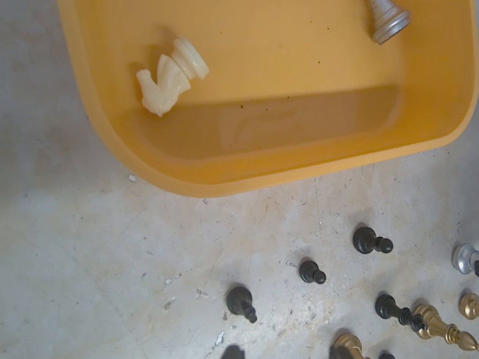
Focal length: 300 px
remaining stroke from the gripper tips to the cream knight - 117 millimetres
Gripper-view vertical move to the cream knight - up
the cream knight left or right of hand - left
